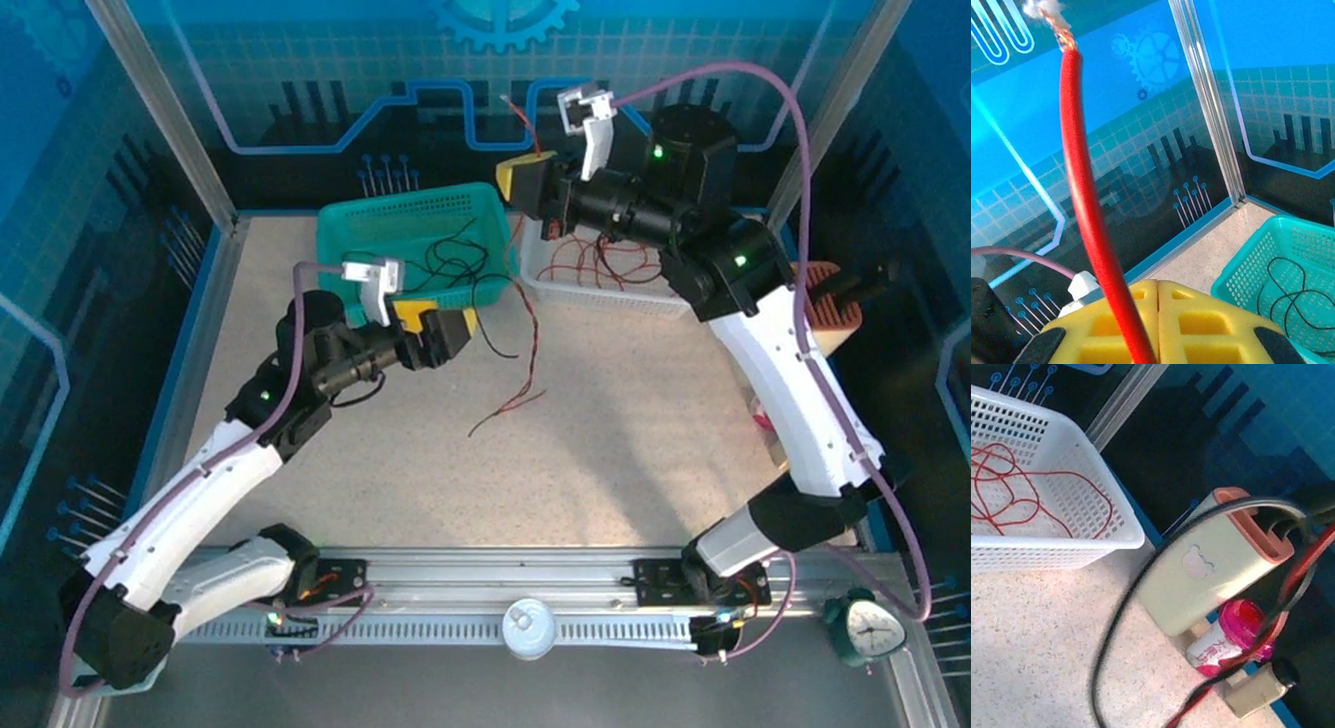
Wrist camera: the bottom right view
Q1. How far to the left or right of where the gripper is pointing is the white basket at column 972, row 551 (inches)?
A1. Left by 7 inches

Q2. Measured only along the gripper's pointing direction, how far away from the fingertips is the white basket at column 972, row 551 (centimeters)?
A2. 32 centimeters

